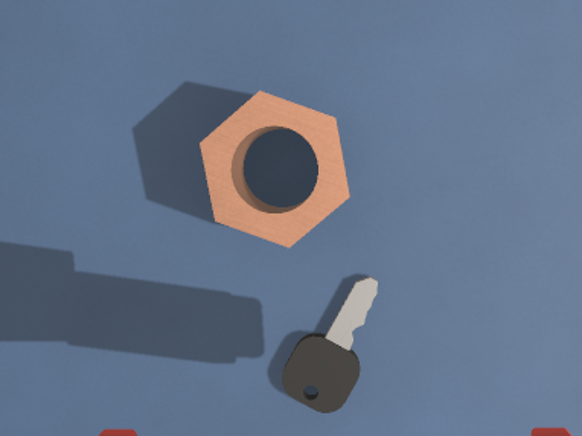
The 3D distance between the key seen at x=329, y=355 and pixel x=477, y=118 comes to 72 mm.
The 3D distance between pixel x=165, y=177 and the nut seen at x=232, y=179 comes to 27 mm.
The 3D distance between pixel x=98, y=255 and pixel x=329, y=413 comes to 75 mm.
